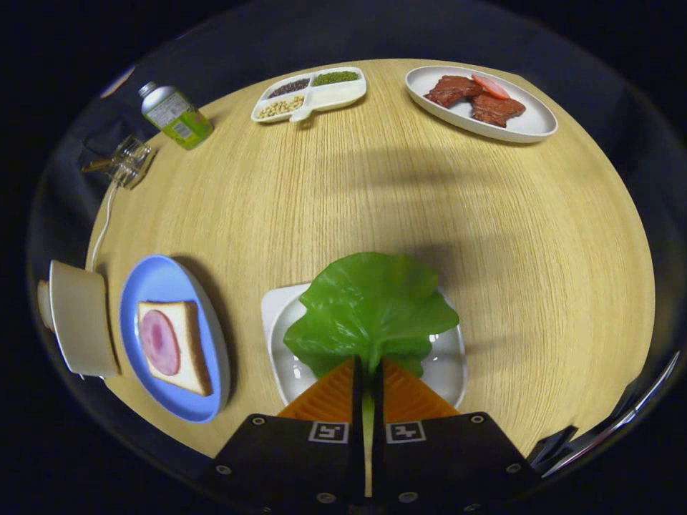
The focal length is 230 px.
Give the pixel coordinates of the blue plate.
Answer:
[153, 282]

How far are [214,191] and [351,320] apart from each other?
0.781 feet

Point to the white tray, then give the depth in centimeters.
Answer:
(277,315), 17.8 centimeters

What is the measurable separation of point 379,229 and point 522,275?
0.130 meters

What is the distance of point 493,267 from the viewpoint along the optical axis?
16.0cm

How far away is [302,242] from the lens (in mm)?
200

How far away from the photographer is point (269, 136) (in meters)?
0.257

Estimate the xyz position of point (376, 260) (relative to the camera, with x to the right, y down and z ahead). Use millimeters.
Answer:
(23, 2, 161)

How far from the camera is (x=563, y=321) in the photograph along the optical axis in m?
0.129

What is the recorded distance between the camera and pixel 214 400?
16.6 centimetres

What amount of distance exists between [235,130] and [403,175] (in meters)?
0.280

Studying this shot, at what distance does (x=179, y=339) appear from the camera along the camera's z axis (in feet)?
0.584

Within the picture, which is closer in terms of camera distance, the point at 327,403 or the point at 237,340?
the point at 327,403

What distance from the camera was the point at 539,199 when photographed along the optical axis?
0.540 feet

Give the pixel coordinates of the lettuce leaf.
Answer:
[371,305]

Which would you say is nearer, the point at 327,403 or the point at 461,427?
the point at 461,427

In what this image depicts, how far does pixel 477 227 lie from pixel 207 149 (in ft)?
1.266

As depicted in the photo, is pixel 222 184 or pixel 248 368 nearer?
pixel 248 368

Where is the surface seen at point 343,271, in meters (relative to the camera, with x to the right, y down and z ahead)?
(0.000, 0.011, 0.163)

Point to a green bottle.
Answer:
(176, 114)

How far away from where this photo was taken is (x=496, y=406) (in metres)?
0.124
